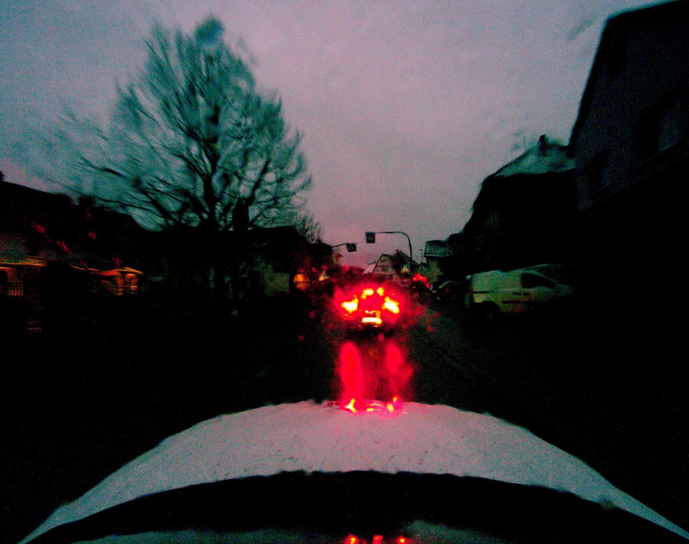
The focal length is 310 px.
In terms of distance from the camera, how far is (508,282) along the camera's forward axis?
36.1 feet

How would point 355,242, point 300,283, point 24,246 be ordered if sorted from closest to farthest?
point 24,246 → point 355,242 → point 300,283

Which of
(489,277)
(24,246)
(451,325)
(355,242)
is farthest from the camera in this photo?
(355,242)

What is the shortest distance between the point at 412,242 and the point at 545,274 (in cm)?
1635

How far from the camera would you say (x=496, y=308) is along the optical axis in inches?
439

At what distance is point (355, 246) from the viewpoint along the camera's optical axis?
3474cm

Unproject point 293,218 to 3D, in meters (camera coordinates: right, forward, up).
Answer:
(-2.56, 15.61, 2.64)

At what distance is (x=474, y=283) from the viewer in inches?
443

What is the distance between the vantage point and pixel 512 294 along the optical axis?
35.8 ft

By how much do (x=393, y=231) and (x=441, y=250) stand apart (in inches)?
1036

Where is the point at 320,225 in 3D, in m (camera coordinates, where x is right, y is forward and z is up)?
(-2.28, 29.50, 4.39)

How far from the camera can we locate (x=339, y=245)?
35751mm

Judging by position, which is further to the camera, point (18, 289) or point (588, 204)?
point (588, 204)

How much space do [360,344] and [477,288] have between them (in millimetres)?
5064

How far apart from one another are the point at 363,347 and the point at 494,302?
17.6 ft

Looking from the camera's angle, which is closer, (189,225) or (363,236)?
(189,225)

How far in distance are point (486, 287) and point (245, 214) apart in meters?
9.69

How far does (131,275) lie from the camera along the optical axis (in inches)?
447

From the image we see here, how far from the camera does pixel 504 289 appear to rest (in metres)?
11.0

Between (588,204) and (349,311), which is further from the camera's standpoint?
(588,204)

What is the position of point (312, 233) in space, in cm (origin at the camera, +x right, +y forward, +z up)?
(-279, 2718, 334)

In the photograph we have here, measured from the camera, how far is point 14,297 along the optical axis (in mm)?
7299

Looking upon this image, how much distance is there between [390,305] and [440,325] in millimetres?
2377
